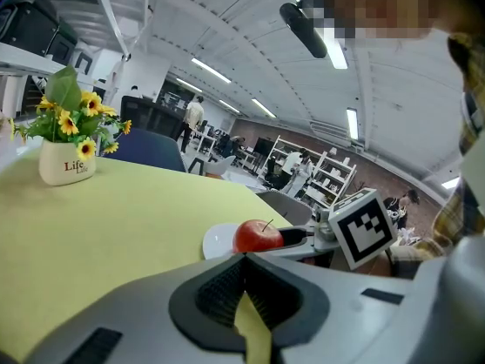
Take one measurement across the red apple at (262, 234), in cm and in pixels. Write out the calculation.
Real size ≈ 7.0 cm
Endpoints: (234, 236), (280, 234)
Apparent size = √((280 - 234)² + (236 - 234)²) = 46 px
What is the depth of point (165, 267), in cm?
14.3
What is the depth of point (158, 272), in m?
0.132
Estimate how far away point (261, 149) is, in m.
4.899
